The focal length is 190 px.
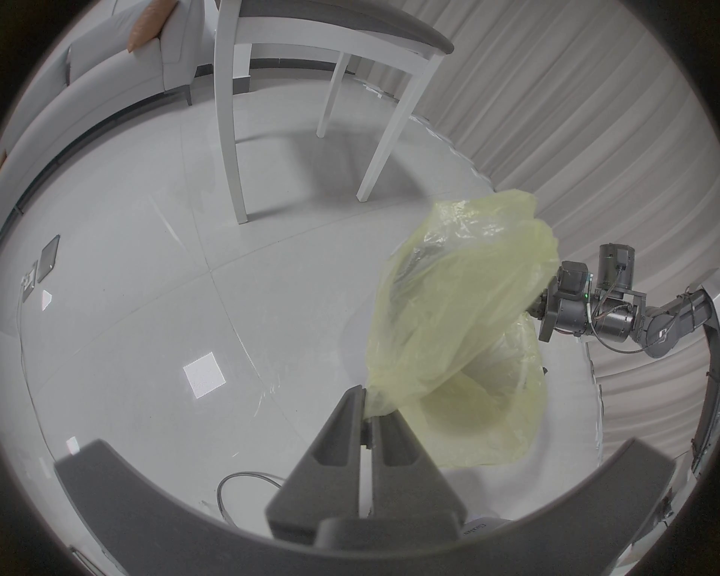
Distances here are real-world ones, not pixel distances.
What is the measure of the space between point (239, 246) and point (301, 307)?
0.195 m

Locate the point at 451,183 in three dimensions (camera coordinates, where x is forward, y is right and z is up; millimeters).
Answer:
(819, 437, 499)

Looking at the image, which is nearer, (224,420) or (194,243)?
(224,420)

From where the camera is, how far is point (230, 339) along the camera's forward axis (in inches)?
12.02

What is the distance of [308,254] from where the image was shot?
16.72 inches

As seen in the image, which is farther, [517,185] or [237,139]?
[517,185]

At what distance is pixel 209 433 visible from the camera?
22.7 cm

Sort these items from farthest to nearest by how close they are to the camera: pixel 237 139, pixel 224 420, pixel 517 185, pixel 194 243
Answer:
1. pixel 517 185
2. pixel 237 139
3. pixel 194 243
4. pixel 224 420

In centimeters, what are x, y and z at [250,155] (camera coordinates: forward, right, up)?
(48.1, -34.6, 41.1)

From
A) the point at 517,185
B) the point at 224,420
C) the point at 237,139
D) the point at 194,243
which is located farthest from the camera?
the point at 517,185

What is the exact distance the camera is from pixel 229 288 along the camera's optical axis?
337mm

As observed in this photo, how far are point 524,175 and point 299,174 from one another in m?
1.246

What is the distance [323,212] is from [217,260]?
0.279 metres

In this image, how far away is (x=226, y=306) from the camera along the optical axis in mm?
324

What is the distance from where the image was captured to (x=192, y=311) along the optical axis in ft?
0.970

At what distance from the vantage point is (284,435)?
10.77 inches

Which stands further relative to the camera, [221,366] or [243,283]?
[243,283]

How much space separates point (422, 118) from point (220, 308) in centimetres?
171.9

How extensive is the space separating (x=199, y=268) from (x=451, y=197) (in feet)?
3.003

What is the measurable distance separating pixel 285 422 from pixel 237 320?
0.674 ft

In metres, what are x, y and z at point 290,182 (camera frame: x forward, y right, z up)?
(0.489, -0.199, 0.297)

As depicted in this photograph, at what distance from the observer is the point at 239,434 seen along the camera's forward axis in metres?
0.248

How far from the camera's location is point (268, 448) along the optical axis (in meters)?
0.255
